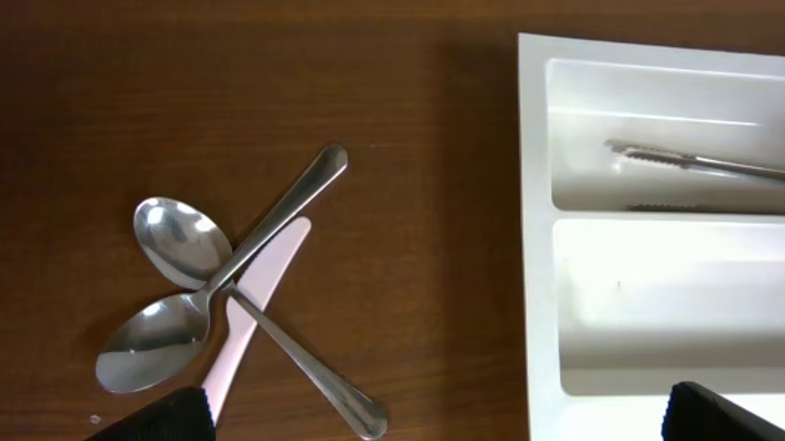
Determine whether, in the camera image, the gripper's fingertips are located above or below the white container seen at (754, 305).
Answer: Below.
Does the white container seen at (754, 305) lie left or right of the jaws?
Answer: Right.
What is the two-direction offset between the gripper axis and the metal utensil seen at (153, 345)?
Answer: 16.0 cm to the left; 9.6 cm down.
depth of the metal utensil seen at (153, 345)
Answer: 26.5 cm.
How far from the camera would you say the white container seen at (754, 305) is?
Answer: 32.6 cm.
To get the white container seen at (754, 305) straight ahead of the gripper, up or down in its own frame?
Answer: Down.
